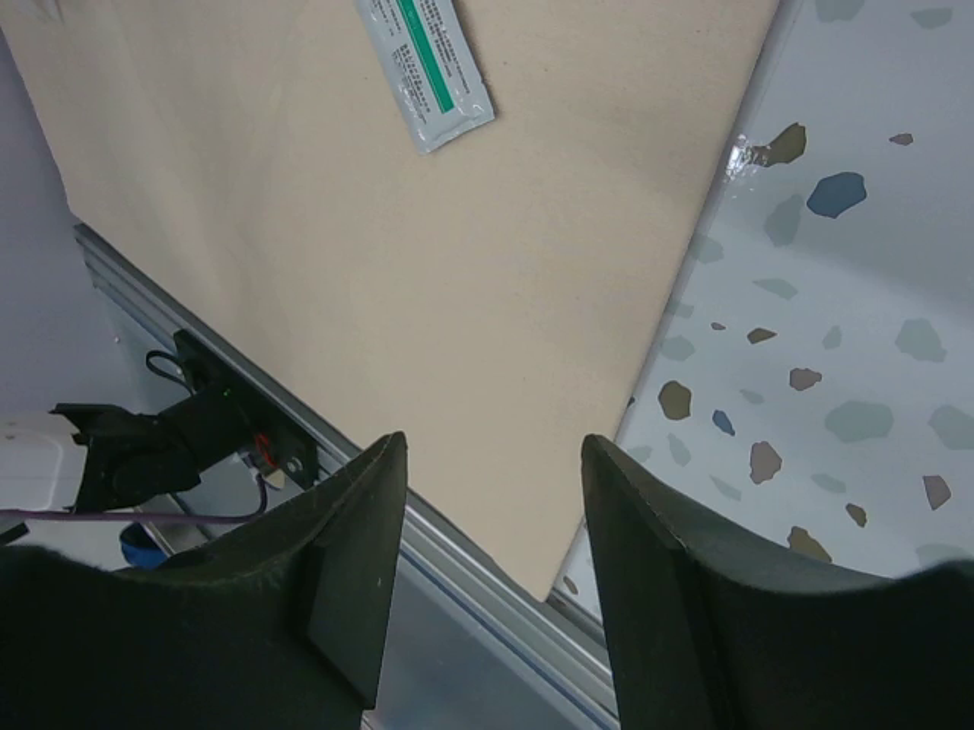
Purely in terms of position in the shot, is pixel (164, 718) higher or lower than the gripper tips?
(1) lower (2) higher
(1) lower
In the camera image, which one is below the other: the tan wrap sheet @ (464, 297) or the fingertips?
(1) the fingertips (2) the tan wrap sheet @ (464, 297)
(1) the fingertips
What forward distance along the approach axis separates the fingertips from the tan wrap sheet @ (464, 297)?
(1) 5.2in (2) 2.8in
(1) 5.2in
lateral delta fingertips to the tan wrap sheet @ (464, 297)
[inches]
Left by 0.6in
